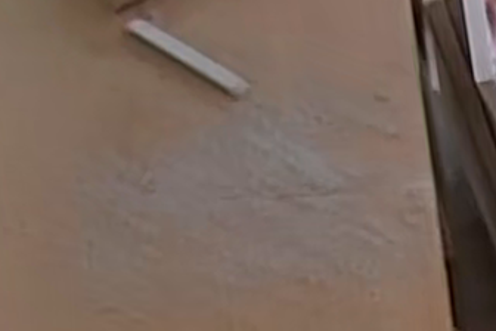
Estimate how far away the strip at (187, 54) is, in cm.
64.4
